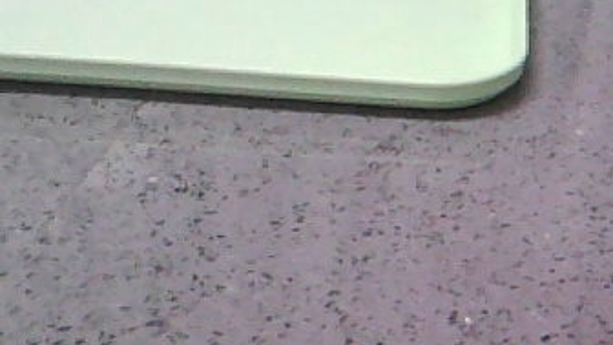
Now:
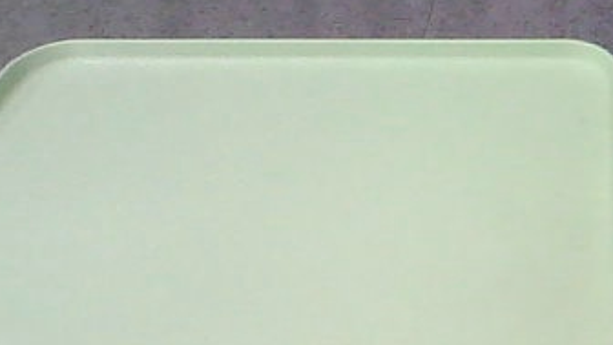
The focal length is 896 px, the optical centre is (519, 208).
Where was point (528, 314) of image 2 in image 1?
[410, 57]
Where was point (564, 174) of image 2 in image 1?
out of view
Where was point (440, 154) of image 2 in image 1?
out of view
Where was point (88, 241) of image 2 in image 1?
out of view
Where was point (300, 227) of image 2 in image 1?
out of view
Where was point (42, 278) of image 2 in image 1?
out of view
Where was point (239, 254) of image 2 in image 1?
out of view
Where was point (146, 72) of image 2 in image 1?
out of view
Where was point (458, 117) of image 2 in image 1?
out of view
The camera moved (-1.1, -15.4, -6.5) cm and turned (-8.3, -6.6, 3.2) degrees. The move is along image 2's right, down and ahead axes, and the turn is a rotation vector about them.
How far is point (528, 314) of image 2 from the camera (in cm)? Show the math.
In image 1: (410, 57)
Lens distortion: small
With the camera's turn undone = (410, 57) rotated by (8.3, 6.6, -3.2) degrees = (500, -75)
Parallax in y = -75 - 314 = -389 px
Pixels from centre = -75 - 208 = -283 px
Depth = (focal length × move down - pixels from centre × move ahead) / parallax = (896 × (-15.4) - (-283) × (-6.5)) / (-389) = (-13798.4 - 1839.5) / (-389) = -15637.9 / (-389) = 40.2 cm
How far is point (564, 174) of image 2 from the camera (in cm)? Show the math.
In image 1: out of view, so can't triangulate
Estimated depth ≈ 47.4 cm
